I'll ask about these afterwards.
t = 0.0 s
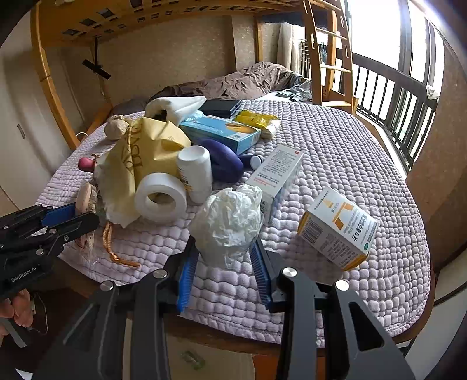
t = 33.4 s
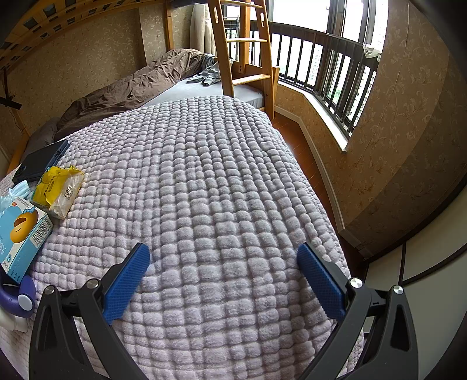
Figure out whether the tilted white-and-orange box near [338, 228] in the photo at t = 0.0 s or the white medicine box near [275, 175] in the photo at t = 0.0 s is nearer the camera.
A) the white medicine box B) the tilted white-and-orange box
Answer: B
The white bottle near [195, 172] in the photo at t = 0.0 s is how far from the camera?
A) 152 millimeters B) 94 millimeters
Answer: A
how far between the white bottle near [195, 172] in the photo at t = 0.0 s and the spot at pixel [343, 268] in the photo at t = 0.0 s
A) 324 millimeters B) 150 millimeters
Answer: B
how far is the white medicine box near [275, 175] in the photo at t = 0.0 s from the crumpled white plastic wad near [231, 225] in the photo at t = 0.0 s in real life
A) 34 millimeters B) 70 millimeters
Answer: B
